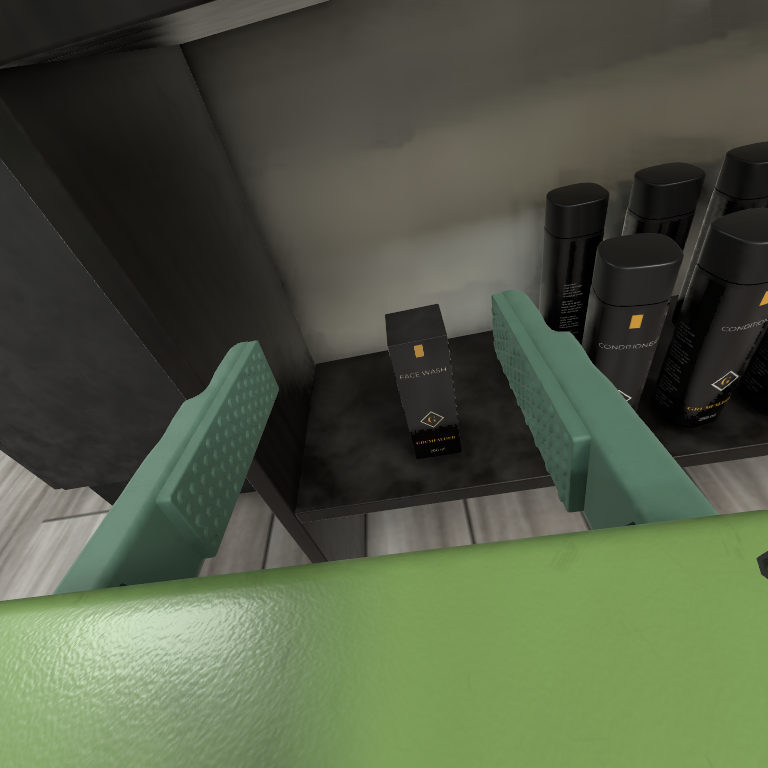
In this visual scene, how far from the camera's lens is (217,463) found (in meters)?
0.103

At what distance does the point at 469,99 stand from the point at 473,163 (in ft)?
0.182

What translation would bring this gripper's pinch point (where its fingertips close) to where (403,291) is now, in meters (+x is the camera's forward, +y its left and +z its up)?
(0.363, -0.027, 0.101)

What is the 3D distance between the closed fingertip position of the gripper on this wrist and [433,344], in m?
0.180

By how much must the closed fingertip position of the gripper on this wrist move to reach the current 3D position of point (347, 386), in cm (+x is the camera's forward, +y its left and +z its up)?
(38.3, 4.6, -1.9)

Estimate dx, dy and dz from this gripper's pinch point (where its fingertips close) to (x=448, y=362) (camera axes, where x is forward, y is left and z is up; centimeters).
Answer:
(18.8, -5.6, 0.2)

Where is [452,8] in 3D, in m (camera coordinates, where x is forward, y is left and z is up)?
(0.333, -0.057, 0.312)

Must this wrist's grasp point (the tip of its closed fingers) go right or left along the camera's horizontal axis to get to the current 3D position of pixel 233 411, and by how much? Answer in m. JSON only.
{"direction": "left", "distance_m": 0.041}

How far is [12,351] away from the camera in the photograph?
0.560m

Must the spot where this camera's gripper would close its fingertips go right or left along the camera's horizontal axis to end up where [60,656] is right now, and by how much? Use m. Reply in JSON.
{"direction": "left", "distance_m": 0.035}

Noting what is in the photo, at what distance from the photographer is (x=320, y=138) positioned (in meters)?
0.392

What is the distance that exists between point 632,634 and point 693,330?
37.1 centimetres

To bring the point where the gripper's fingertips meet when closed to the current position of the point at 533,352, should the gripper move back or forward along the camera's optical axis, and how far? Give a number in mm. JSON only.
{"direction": "back", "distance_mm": 47}

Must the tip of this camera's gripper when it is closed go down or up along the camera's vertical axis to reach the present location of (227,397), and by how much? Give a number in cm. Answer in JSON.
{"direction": "down", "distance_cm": 2.0}

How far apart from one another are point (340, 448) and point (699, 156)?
48.8 centimetres

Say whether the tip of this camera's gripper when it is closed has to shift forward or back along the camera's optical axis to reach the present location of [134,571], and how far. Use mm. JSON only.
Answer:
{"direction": "back", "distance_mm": 70}

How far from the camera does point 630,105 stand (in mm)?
383

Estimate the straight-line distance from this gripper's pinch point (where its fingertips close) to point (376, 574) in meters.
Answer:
0.106

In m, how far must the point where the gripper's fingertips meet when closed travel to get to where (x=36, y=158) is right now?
0.186

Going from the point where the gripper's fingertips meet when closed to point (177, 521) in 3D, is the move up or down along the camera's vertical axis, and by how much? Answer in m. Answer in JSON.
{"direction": "down", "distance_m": 0.046}
